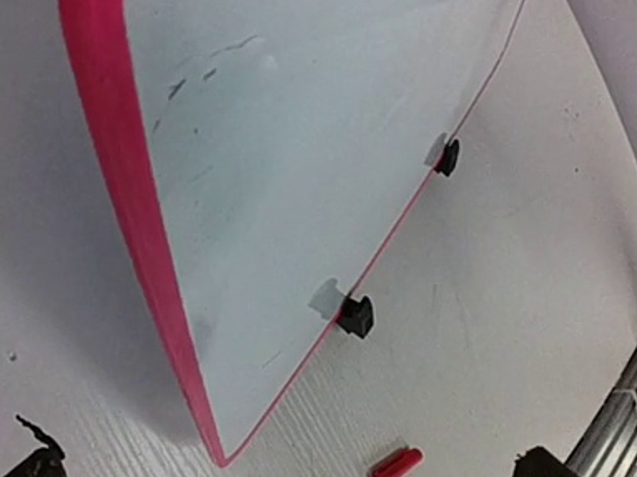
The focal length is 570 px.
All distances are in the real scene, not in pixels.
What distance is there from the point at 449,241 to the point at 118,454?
292 millimetres

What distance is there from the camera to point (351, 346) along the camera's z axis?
1.216ft

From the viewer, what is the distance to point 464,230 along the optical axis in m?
0.456

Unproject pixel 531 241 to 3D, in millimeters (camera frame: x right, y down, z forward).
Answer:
(201, 5, 512)

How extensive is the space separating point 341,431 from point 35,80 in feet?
0.929

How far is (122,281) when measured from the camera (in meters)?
0.293

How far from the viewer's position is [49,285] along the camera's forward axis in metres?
0.270

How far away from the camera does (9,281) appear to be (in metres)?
0.258

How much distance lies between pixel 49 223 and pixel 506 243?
375mm

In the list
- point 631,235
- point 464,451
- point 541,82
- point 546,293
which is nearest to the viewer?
point 464,451

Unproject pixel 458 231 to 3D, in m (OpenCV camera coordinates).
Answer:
(0.113, -0.005, 0.451)

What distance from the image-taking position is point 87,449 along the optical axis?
0.264 meters

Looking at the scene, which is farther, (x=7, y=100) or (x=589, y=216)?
(x=589, y=216)

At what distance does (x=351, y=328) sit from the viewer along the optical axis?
13.75 inches

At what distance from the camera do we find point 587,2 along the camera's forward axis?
27.14 inches

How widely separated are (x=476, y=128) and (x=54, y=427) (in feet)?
1.361

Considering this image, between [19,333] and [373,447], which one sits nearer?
[19,333]
